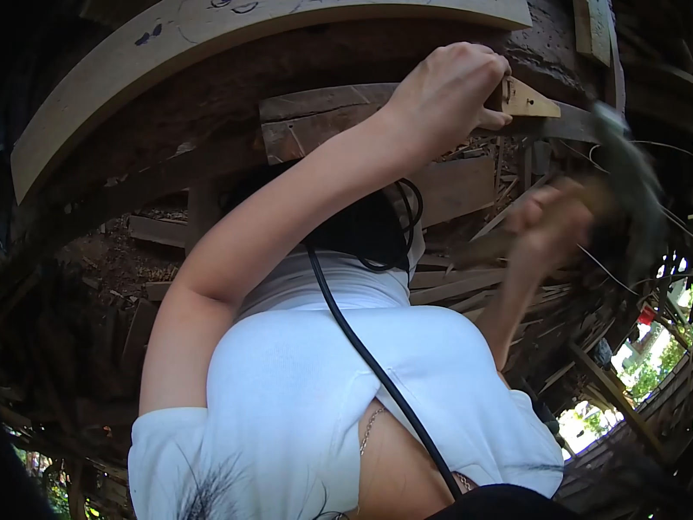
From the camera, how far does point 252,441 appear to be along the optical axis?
0.105 meters

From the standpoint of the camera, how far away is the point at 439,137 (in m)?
0.149

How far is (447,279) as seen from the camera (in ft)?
4.051

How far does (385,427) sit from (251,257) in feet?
0.468

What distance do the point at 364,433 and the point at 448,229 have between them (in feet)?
3.629

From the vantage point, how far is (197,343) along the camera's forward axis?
0.559ft

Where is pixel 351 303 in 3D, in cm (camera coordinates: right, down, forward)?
(0.5, 4.2, 25.4)

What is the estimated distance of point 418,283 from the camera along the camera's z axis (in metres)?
1.256

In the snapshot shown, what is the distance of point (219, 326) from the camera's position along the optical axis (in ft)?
0.600

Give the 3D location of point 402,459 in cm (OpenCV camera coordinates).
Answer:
(3.0, 12.1, 12.5)

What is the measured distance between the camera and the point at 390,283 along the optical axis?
1.032 feet

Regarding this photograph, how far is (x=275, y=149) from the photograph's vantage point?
17.1 centimetres

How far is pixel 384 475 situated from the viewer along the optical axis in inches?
4.50

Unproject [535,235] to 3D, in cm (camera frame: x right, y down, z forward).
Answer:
(15.3, -2.1, 17.6)
